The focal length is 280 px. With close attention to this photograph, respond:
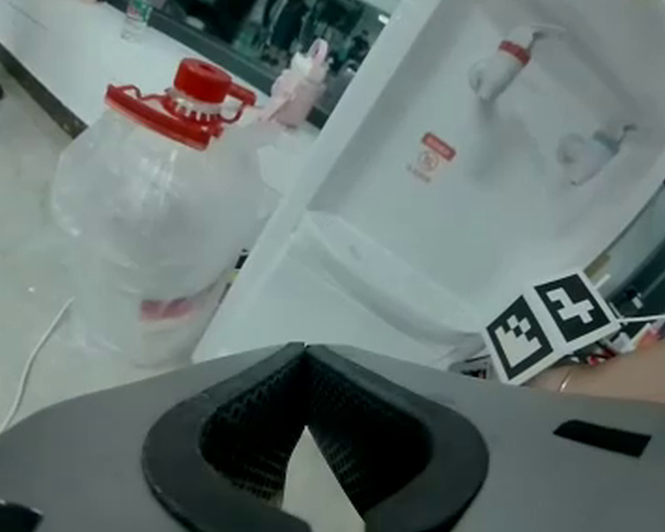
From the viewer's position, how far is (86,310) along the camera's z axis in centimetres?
35.6

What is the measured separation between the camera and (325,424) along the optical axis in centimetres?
10.0

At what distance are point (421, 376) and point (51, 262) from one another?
0.718m

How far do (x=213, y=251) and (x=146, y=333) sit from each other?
0.183 m

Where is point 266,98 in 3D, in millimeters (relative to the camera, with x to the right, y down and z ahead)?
(-188, -486, 708)

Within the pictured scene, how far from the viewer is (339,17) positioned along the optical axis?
2.174ft

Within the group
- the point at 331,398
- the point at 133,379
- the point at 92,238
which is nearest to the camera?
the point at 331,398

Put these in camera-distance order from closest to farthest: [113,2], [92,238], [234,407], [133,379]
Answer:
1. [234,407]
2. [92,238]
3. [133,379]
4. [113,2]

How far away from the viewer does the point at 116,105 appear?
0.557 ft

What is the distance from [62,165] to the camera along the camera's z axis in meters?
0.210

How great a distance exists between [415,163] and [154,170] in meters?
0.258

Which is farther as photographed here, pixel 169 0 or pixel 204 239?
pixel 169 0

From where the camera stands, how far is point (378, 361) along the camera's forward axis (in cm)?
10.1

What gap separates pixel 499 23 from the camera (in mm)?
166

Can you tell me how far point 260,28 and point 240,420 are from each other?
109.4cm

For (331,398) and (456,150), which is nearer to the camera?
(331,398)

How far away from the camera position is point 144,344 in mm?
402

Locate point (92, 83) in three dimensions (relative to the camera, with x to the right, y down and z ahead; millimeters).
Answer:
(-676, -489, 515)

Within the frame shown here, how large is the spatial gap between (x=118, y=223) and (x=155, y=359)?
12.94 inches

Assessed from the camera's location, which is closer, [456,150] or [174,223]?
[456,150]

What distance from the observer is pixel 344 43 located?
0.714 meters

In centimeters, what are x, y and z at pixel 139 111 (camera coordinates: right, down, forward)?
(-15.9, -12.2, 17.5)

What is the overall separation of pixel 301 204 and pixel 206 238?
0.416ft
